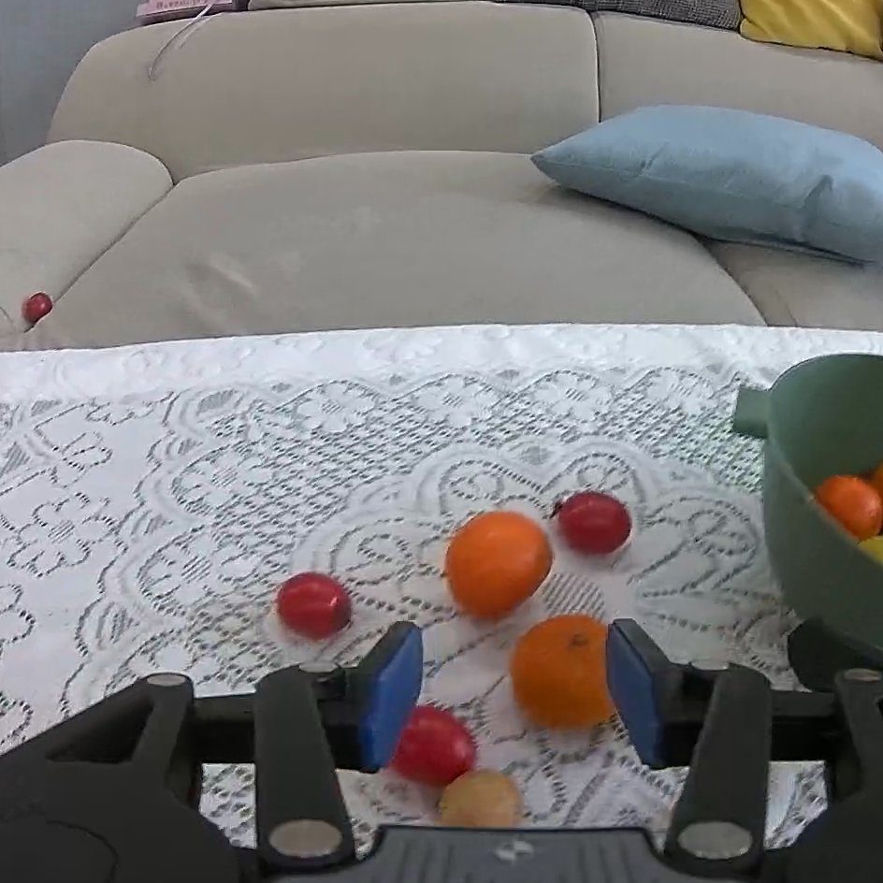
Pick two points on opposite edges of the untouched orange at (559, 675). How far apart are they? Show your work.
Actual size ≈ 4.3 cm
Opposite edges: (555, 617), (563, 732)
Apparent size = sqrt((563 - 555)^2 + (732 - 617)^2) = 115 px
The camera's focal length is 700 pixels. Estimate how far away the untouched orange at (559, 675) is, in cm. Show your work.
Depth = focal length * actual size / apparent size = 700 * 4.3 / 115 = 26.2 cm
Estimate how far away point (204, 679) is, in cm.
26.0
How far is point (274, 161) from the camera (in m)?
1.050
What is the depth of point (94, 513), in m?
0.334
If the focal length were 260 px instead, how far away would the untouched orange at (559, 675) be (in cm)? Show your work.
Depth = focal length * actual size / apparent size = 260 * 4.3 / 115 = 9.7 cm
